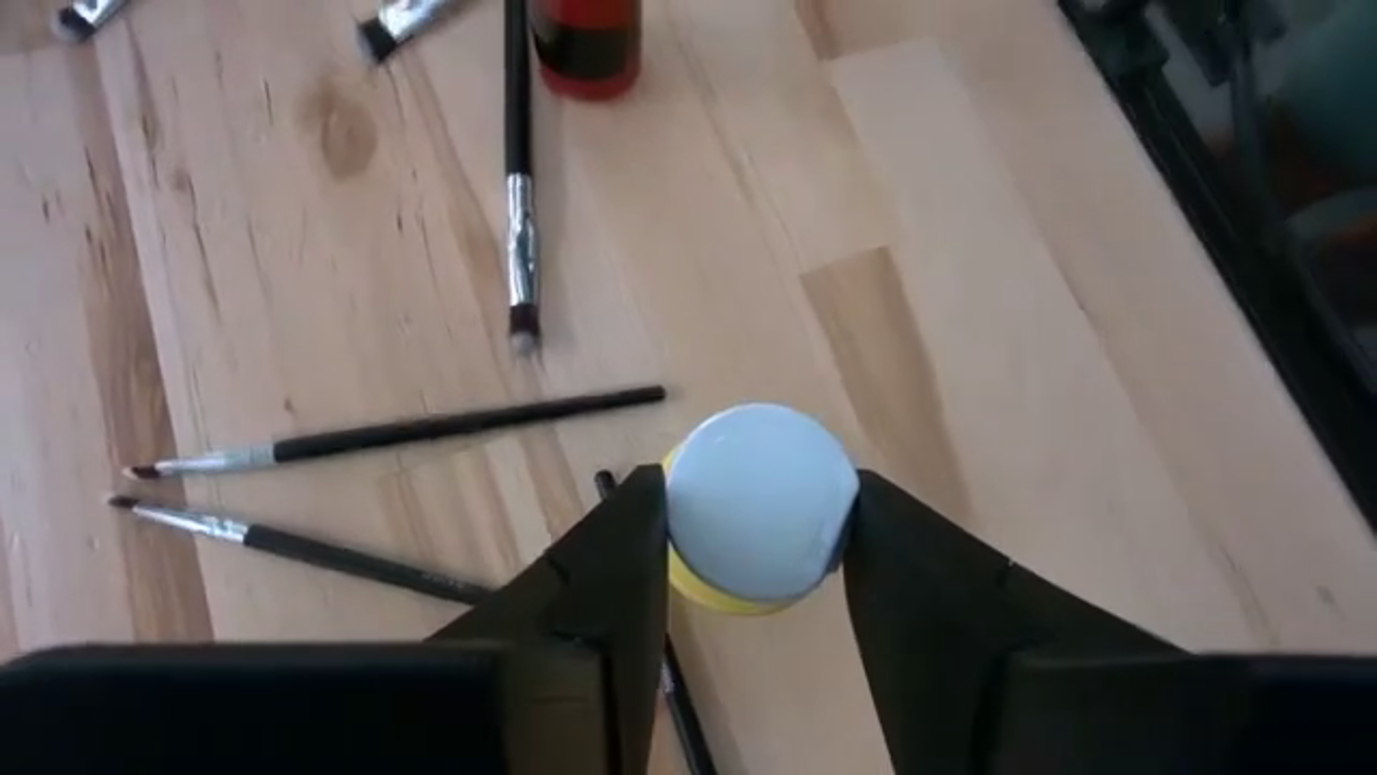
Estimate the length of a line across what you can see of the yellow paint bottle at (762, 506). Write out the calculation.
True size ≈ 2.8 cm
Opposite edges: (755, 403), (770, 609)
Apparent size = sqrt((770 - 755)^2 + (609 - 403)^2) = 207 px
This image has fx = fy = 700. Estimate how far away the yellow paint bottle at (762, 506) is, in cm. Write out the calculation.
Depth = focal length * true size / apparent size = 700 * 2.8 / 207 = 9.5 cm
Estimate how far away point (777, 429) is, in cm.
9.9
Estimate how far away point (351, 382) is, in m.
0.20
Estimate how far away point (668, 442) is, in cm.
20.1
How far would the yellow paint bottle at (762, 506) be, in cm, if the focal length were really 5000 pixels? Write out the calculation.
Depth = focal length * true size / apparent size = 5000 * 2.8 / 207 = 67.6 cm
